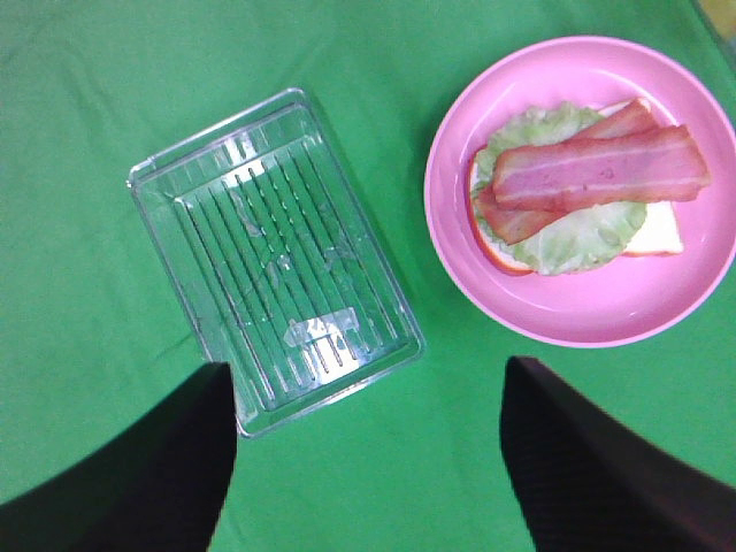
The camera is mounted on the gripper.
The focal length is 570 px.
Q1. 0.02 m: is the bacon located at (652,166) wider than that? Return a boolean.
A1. True

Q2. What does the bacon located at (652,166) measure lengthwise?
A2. 13.7 cm.

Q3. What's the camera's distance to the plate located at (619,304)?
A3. 39.9 cm.

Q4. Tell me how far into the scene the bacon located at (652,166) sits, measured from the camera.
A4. 37.8 cm.

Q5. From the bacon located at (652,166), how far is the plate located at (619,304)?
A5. 9.6 cm.

